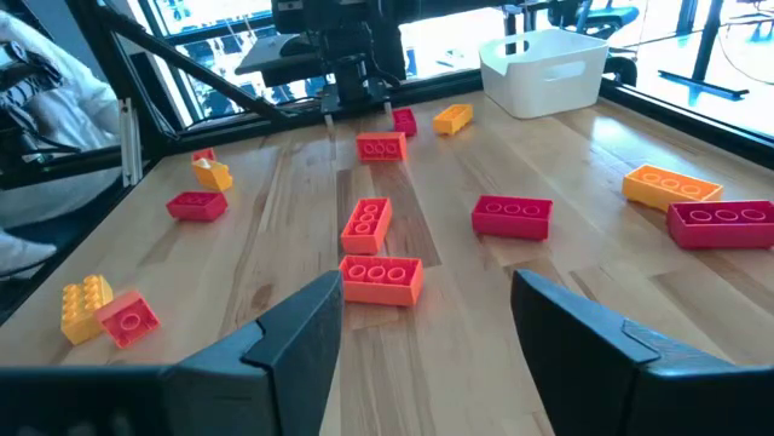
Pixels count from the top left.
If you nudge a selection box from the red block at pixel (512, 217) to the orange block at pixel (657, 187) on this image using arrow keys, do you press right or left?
right
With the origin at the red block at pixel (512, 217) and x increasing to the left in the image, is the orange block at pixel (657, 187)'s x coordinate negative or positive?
negative
